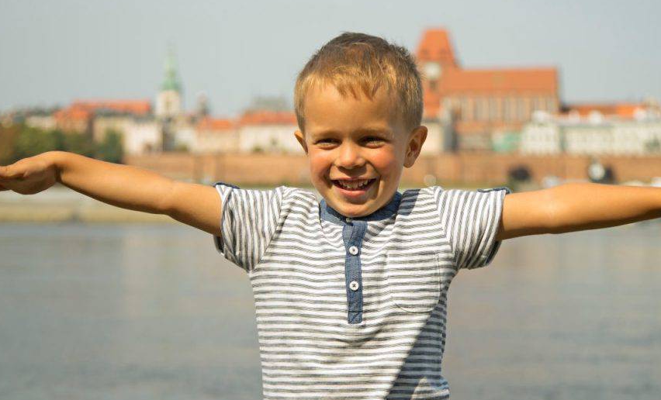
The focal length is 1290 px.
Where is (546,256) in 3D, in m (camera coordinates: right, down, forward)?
(4.50, 1.17, 26.84)

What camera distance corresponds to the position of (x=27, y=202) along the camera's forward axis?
158 ft

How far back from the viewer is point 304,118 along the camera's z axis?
1.68 m

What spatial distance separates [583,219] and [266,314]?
17.0 inches

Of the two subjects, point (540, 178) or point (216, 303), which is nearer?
point (216, 303)

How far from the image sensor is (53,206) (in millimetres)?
45778

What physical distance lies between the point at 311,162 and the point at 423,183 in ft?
225

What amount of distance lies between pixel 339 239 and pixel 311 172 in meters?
0.09

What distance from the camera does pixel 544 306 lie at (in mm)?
13789

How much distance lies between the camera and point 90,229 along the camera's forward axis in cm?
3737

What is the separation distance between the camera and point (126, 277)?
1660 cm

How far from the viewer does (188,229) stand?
40.0m

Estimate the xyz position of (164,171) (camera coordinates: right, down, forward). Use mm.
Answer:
(-9314, -1585, 72426)

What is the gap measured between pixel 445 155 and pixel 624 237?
3484 cm

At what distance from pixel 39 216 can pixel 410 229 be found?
42151mm

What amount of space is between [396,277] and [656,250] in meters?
28.5

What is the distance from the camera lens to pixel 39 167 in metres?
1.65

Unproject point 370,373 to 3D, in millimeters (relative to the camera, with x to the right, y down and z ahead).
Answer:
(51, 220, 1640)

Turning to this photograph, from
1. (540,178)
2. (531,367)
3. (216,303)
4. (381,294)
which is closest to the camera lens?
(381,294)

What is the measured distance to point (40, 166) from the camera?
5.44 ft

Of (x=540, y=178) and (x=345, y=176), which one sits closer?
(x=345, y=176)

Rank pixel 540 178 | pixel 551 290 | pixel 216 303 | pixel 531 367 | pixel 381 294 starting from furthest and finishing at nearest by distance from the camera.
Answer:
pixel 540 178 → pixel 551 290 → pixel 216 303 → pixel 531 367 → pixel 381 294

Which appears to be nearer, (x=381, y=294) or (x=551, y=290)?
(x=381, y=294)
